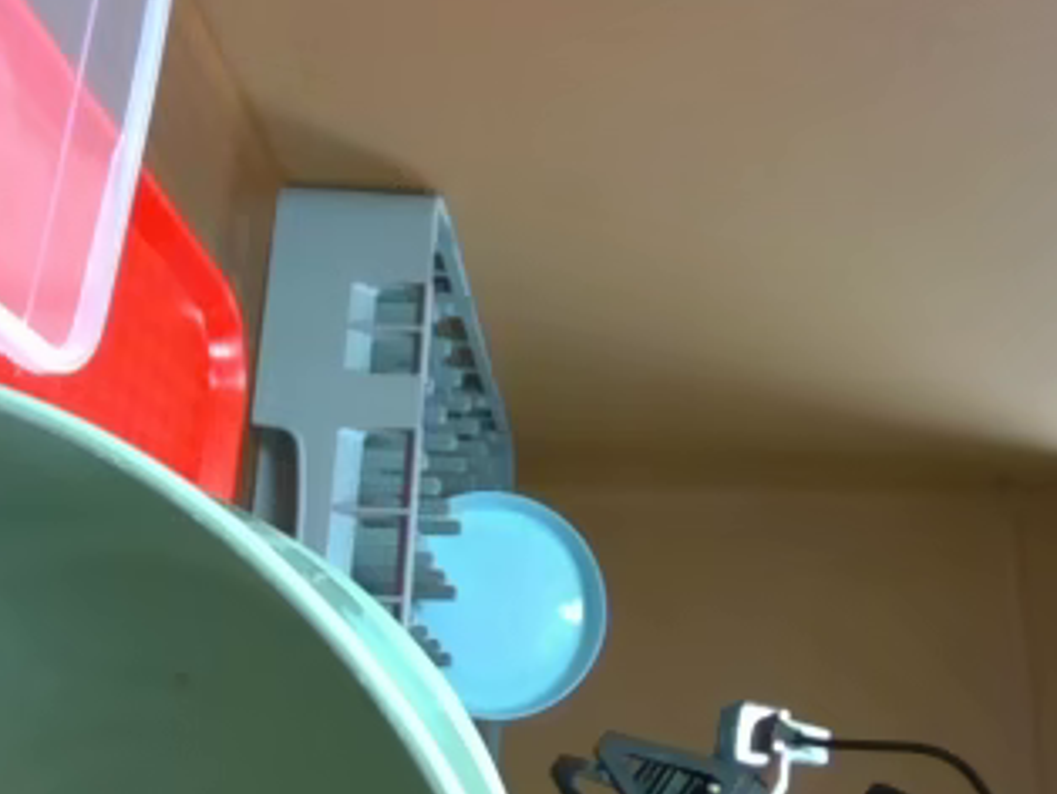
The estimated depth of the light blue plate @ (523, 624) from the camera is 903 mm.
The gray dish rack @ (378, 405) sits 645 mm from the camera.
